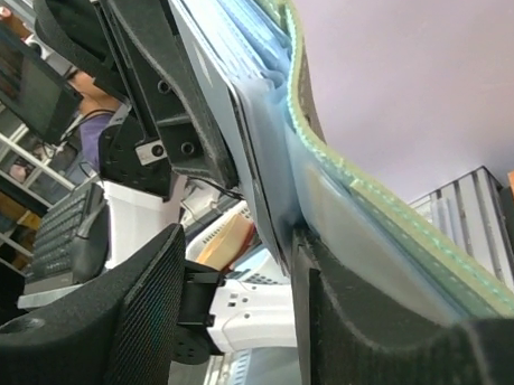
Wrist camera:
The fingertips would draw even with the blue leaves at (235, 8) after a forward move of 24 millimeters.
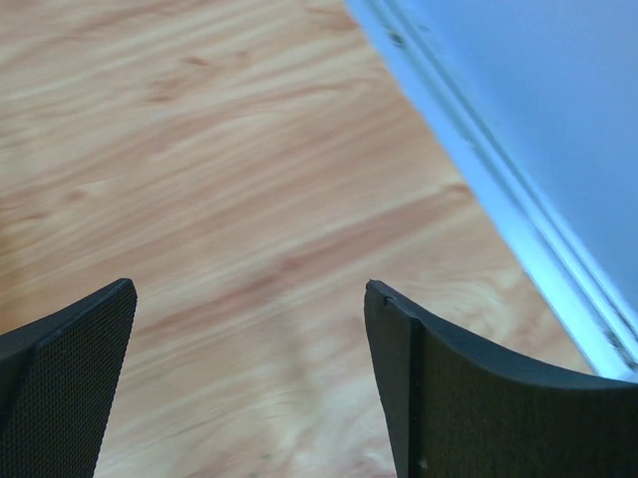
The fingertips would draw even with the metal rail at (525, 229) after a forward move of 129 millimeters.
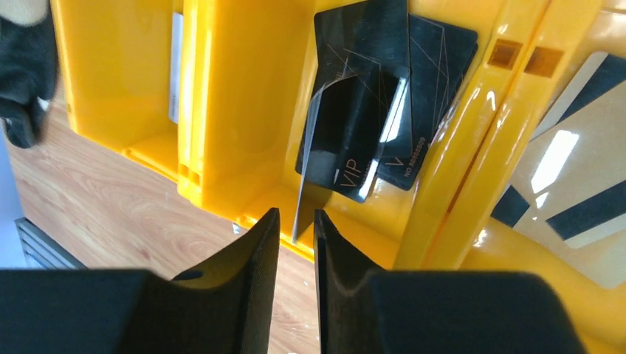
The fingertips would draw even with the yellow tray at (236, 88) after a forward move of 52 millimeters.
